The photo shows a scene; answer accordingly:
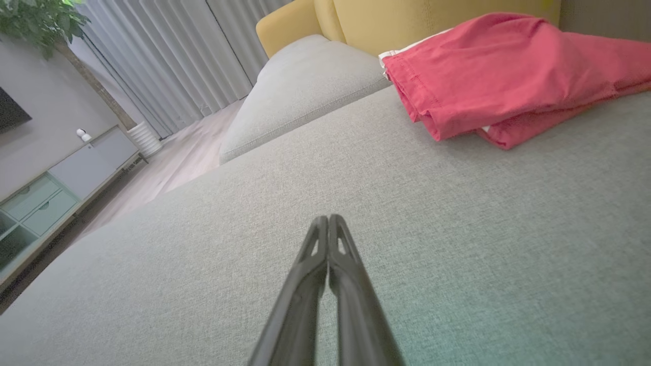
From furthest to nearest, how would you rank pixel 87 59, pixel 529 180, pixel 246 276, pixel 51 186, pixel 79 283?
pixel 87 59 > pixel 51 186 > pixel 79 283 > pixel 246 276 > pixel 529 180

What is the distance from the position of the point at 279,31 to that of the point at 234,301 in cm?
297.9

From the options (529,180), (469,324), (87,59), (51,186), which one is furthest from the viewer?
(87,59)

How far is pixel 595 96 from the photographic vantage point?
0.603ft

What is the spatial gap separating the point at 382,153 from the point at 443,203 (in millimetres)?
91

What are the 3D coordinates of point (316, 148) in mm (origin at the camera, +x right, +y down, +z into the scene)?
(-12, -71, 323)

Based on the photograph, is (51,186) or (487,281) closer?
(487,281)

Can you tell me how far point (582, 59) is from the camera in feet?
0.623

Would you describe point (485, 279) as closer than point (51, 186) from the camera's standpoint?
Yes

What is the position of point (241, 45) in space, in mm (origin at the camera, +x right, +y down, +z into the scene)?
(-1115, -2095, 3273)

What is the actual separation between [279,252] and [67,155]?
2819 millimetres

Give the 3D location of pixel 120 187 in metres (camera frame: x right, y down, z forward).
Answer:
(-2.112, -0.165, 2.523)

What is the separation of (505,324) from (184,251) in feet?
0.932

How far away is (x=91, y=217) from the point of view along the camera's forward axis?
2.132 m

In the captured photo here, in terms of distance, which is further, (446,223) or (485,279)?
(446,223)

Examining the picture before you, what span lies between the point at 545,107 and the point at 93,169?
3.058 m

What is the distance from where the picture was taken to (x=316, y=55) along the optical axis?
42.93 inches

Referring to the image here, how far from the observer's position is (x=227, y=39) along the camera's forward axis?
10.537ft

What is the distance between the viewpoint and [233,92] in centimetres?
357.9

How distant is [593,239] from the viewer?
0.133 metres

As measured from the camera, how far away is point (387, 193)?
212 mm

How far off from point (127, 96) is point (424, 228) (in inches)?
175.55

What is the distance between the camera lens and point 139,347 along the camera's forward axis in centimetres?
20.3
